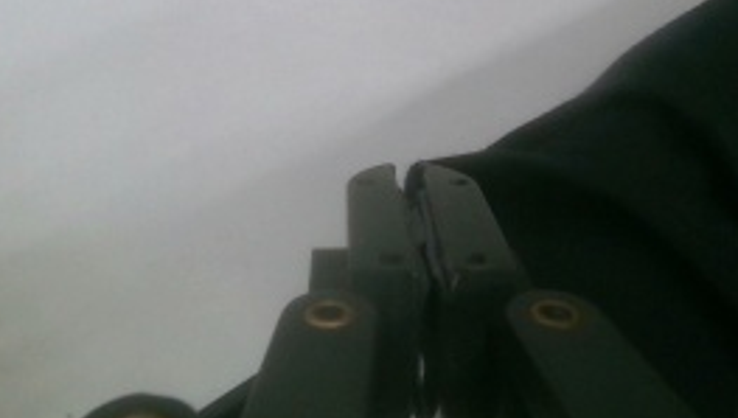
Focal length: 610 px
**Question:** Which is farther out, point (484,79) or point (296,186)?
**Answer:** point (484,79)

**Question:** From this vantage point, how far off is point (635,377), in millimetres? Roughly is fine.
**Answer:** approximately 63mm

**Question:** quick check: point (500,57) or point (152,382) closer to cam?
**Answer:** point (152,382)

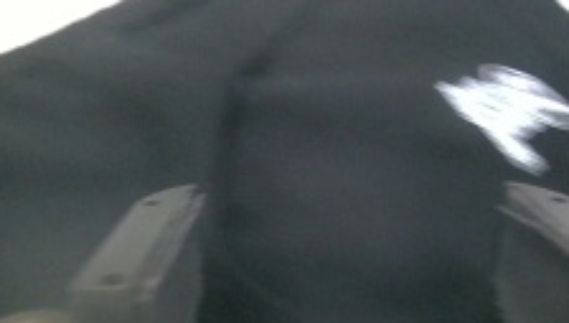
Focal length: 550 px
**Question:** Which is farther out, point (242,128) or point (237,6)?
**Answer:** point (237,6)

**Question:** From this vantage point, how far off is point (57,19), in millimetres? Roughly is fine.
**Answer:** approximately 185mm

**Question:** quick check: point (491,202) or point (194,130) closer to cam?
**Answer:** point (491,202)

